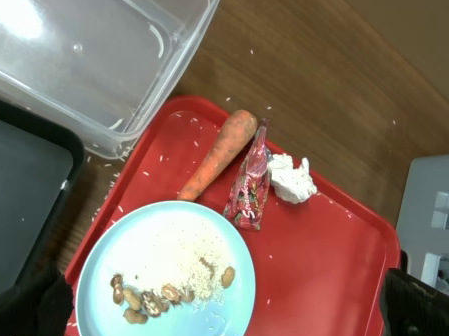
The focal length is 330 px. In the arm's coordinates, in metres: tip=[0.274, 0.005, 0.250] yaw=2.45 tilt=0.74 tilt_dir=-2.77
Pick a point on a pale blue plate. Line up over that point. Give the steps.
Pale blue plate: pixel (188, 329)
Where the gripper would land: (119, 244)
Gap right in the picture ≈ 0.076 m
Gap up in the picture ≈ -0.089 m
Picture right, in the arm's axes = (cos(yaw), sin(yaw)) = (cos(2.45), sin(2.45)) = (-0.770, 0.638)
Picture up, in the arm's axes = (-sin(yaw), cos(yaw)) = (-0.638, -0.770)
Move = gap right × picture right + gap up × picture up = 0.076 × (-0.770, 0.638) + (-0.089) × (-0.638, -0.770) = (-0.002, 0.117) m
Target = tip + move = (0.274, 0.005) + (-0.002, 0.117) = (0.272, 0.122) m
Distance to move = √((-0.002)² + 0.117²) = 0.117 m
Lined up already (within 0.02 m)? 0.117 ≥ 0.02, so no
